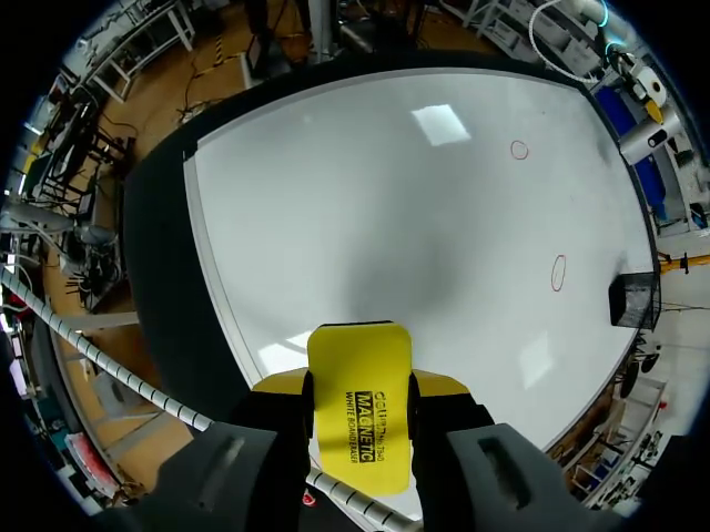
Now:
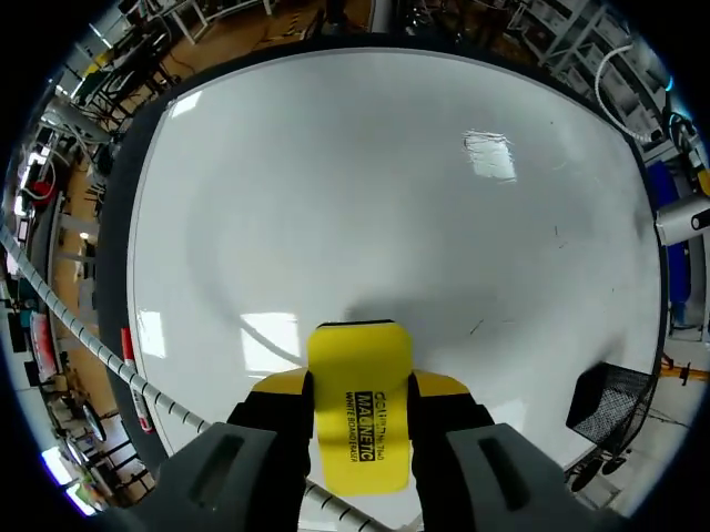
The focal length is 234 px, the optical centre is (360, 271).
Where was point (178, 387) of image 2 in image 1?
hidden
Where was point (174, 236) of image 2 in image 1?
[310, 297]
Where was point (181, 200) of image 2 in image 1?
[298, 256]
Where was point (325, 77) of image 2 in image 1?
[389, 105]
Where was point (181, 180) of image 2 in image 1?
[283, 234]
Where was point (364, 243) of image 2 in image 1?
[492, 247]
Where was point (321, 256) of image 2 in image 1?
[471, 266]
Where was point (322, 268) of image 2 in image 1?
[475, 274]
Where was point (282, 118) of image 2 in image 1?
[379, 152]
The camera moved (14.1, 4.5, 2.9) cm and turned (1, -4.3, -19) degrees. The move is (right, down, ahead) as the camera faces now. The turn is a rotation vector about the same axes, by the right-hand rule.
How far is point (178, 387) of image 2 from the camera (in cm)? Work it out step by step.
In image 1: hidden, so can't triangulate
Depth by eye: about 15.4 cm
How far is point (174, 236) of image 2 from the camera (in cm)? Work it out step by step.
In image 1: (310, 297)
Lens distortion: too large to triangulate
Depth by eye: about 16.6 cm
